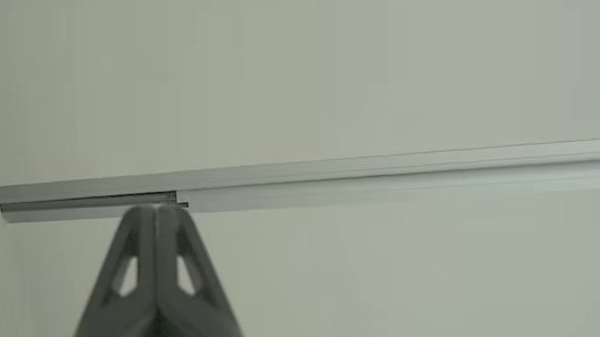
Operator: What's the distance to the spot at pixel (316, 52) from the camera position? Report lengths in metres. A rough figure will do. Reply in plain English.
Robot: The spot at pixel (316, 52) lies at roughly 0.70 metres from the camera.
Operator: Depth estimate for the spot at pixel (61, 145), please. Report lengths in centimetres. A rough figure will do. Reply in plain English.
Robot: The z-distance from the camera to the spot at pixel (61, 145) is 69 centimetres.
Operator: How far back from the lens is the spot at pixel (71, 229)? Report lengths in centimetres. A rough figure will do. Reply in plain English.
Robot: The spot at pixel (71, 229) appears at a camera distance of 75 centimetres.
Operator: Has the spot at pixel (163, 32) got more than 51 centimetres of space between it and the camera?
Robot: yep
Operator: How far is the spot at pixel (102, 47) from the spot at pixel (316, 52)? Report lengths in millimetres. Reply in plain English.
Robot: The Euclidean distance from the spot at pixel (102, 47) to the spot at pixel (316, 52) measures 258 millimetres.
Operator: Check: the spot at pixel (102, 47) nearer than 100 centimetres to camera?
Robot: yep
